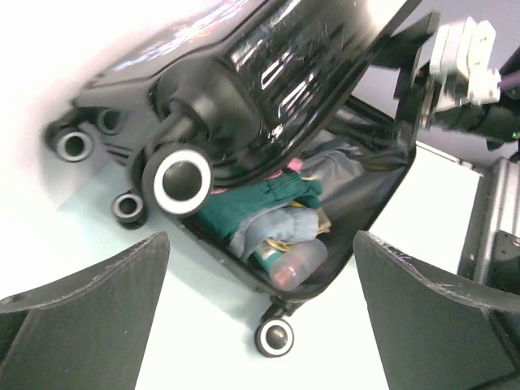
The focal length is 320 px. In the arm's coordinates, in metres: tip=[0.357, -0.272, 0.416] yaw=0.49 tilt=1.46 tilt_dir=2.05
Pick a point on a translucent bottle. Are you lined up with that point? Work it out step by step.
Translucent bottle: pixel (296, 263)
Spot straight below the gripper: (249, 350)
Error right in the picture ≈ 0.068 m
Error up in the picture ≈ 0.111 m
Picture right, in the arm's axes = (cos(yaw), sin(yaw)) = (cos(0.49), sin(0.49)) = (0.882, 0.471)
Picture up, in the arm's axes = (-sin(yaw), cos(yaw)) = (-0.471, 0.882)
Move = error right × picture right + error up × picture up = 0.068 × (0.882, 0.471) + 0.111 × (-0.471, 0.882) = (0.008, 0.130) m
Target = tip + move = (0.357, -0.272) + (0.008, 0.130) = (0.365, -0.142) m
Length of the move = √(0.008² + 0.130²) = 0.130 m
Lined up (within 0.02 m)? 0.130 ≥ 0.02, so no
